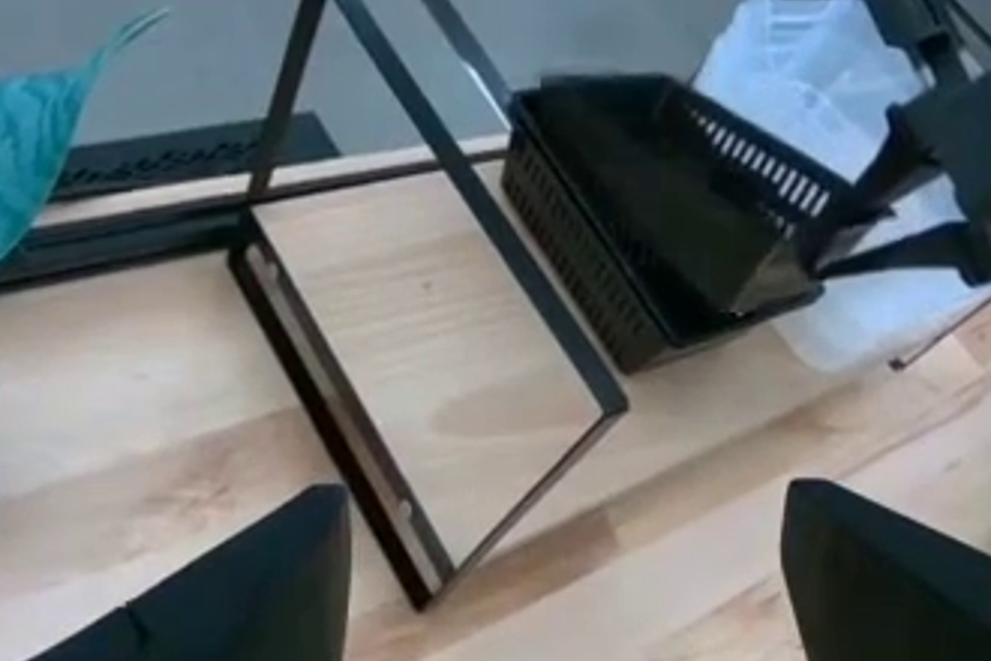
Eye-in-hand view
**Question:** How far are the gripper fingertips from the black basket near column 653, row 316? Round it. Tell me briefly.
**Answer:** Straight-line range from the fingertips to the black basket near column 653, row 316: 14 inches.

